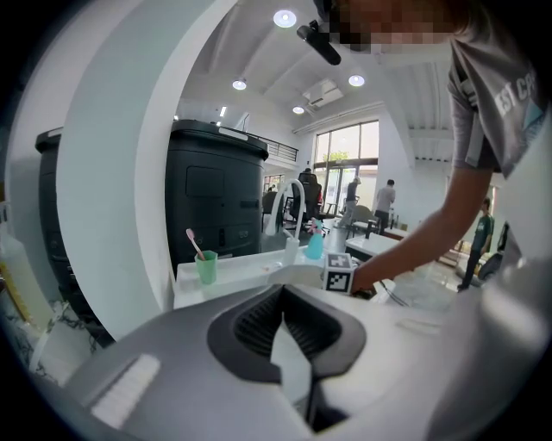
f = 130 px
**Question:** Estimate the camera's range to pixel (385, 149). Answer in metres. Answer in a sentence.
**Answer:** The distance between the lens and pixel (385, 149) is 3.377 m.

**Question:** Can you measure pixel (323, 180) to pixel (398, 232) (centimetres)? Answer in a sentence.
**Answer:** The distance separating pixel (323, 180) and pixel (398, 232) is roughly 466.6 cm.

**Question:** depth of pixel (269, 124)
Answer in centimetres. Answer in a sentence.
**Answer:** Along the camera's viewing axis, pixel (269, 124) is 540.0 cm out.

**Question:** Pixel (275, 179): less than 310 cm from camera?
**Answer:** no

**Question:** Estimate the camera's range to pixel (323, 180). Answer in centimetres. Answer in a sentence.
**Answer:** The camera sees pixel (323, 180) at a depth of 586.5 cm.

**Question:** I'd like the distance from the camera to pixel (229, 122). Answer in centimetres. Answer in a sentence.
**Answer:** The camera sees pixel (229, 122) at a depth of 479.1 cm.

